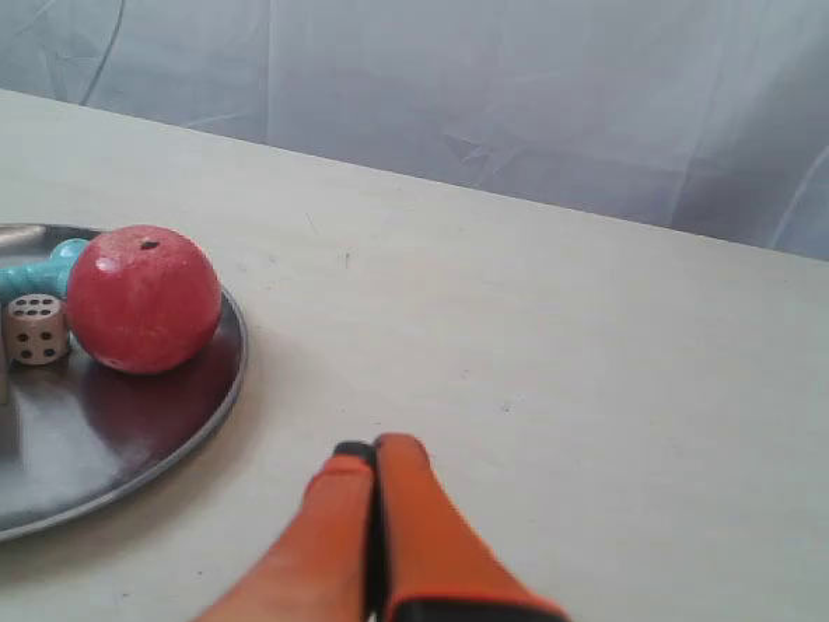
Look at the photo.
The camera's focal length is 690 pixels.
Distance between end-effector fingertips and the plate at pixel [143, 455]? A rough figure will do.
Looks like 0.25 m.
Does aligning the hand with the apple involve moving right? Return a boolean.
False
fingertips to the apple, forward component along the gripper's axis only? A rough figure will do.
0.23 m forward.
